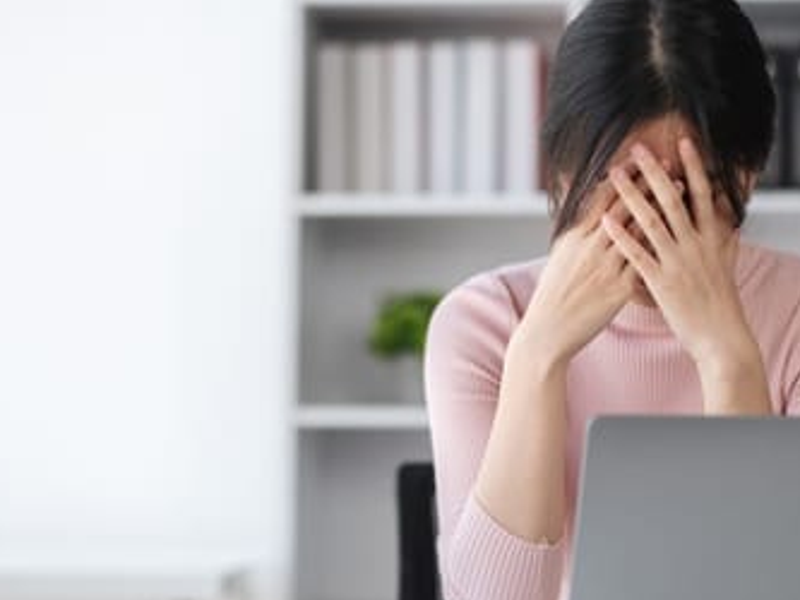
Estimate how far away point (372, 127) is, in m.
3.137
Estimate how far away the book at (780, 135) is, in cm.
311.3
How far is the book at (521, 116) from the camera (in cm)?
312.1
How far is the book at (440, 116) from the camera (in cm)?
312.5
